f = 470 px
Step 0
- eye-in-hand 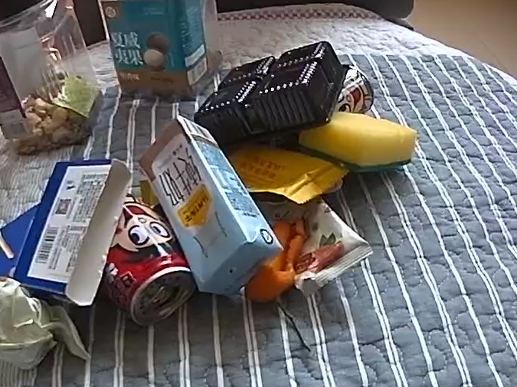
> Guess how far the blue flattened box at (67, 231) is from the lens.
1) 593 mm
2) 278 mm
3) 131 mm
2) 278 mm
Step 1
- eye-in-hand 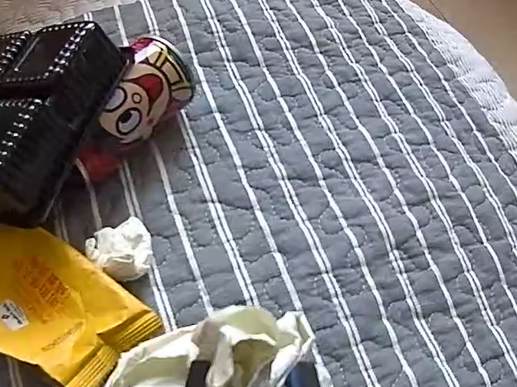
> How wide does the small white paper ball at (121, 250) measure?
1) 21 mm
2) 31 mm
2) 31 mm
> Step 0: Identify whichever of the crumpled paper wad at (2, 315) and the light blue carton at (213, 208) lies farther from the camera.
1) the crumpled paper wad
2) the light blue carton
2) the light blue carton
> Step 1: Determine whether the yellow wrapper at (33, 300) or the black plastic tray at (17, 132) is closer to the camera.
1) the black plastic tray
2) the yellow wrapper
1) the black plastic tray
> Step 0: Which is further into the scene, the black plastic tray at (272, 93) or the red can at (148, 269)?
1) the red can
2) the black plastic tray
2) the black plastic tray
